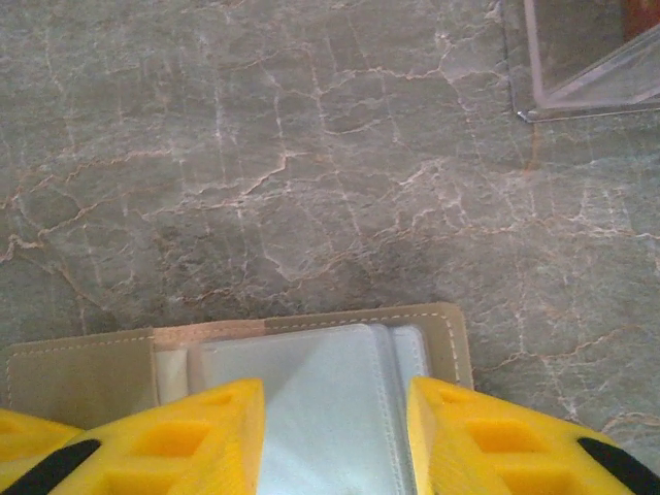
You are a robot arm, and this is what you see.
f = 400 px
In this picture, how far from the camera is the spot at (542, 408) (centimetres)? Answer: 12 centimetres
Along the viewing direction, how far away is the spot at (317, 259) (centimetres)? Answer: 13 centimetres
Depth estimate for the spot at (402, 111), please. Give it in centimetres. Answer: 13 centimetres
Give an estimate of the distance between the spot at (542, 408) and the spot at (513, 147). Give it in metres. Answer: 0.08 metres
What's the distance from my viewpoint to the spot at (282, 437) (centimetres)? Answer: 11 centimetres
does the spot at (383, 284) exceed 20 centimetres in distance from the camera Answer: no
